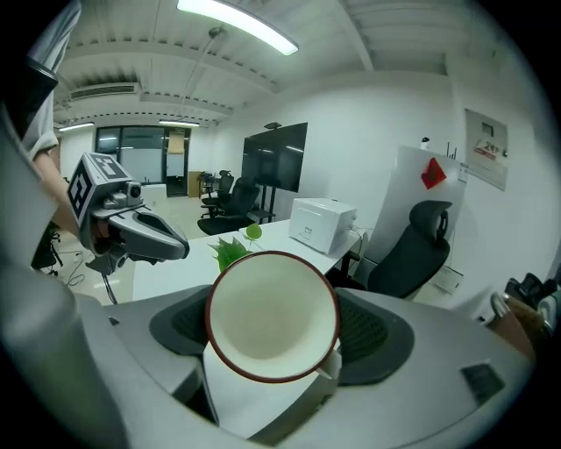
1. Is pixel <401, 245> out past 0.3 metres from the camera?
yes
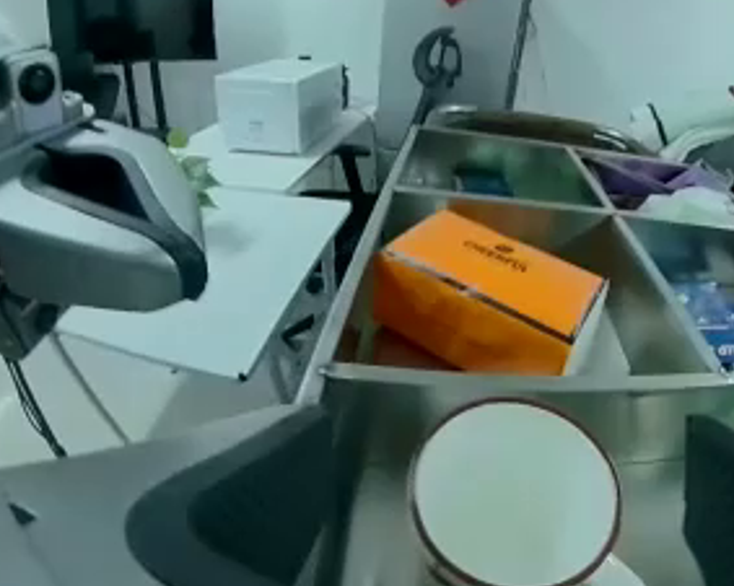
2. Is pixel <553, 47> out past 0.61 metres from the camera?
yes
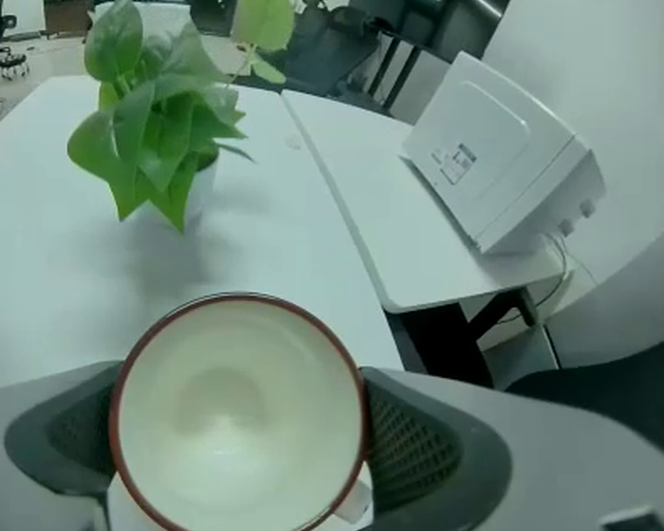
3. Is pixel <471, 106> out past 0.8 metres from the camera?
no
